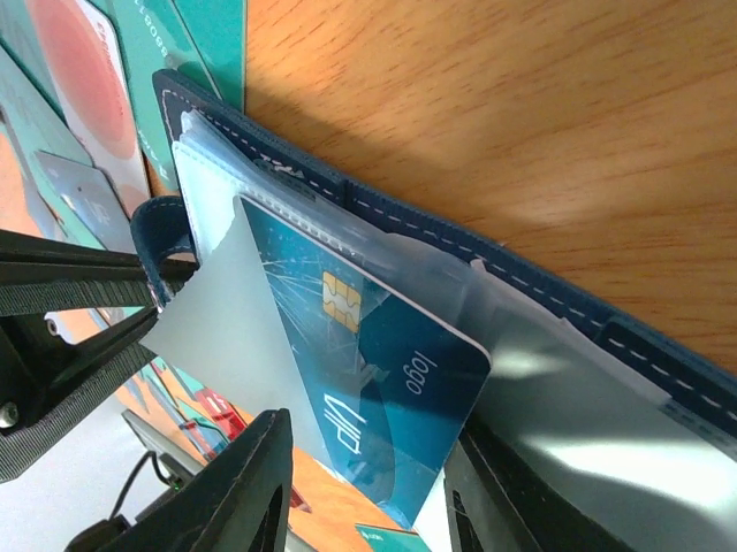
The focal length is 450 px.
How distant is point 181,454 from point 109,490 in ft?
1.227

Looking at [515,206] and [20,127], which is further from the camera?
[20,127]

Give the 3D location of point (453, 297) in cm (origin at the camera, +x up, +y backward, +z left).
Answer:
(-0.4, -7.1, -1.4)

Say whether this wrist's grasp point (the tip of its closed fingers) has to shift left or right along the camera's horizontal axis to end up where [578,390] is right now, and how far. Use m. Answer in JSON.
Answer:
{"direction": "right", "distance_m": 0.031}

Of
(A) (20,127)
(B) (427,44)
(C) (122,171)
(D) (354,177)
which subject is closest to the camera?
(B) (427,44)

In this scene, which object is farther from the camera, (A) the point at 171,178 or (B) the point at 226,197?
(A) the point at 171,178

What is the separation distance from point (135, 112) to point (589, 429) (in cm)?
13.2

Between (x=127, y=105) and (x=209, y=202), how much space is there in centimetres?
5.8

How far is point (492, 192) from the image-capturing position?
6.4 centimetres

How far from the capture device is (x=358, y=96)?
0.071 metres

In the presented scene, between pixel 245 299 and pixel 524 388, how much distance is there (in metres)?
0.060

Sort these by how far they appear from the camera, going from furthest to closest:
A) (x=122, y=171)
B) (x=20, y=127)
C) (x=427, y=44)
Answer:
(x=20, y=127)
(x=122, y=171)
(x=427, y=44)

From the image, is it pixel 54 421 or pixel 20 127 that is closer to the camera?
pixel 54 421

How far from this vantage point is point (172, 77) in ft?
0.317

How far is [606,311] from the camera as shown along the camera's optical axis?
6.1 cm

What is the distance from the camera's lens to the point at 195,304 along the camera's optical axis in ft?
0.360

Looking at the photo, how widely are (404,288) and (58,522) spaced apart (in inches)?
34.75

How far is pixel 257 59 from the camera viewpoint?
82 millimetres

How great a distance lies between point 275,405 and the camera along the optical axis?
4.57 inches

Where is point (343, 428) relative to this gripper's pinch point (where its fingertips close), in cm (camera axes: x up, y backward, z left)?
(-0.2, -0.8, 0.6)

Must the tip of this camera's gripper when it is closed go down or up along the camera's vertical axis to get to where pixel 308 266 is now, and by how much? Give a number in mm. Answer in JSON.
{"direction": "up", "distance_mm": 35}

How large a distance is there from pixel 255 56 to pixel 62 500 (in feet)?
2.848

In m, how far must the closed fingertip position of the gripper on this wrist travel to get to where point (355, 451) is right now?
0.013

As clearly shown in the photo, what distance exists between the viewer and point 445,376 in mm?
76

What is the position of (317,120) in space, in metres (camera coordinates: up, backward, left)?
(0.027, -0.080, 0.009)

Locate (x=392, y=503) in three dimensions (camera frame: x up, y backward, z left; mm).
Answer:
(-55, -108, -6)

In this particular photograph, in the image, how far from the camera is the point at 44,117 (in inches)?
7.27
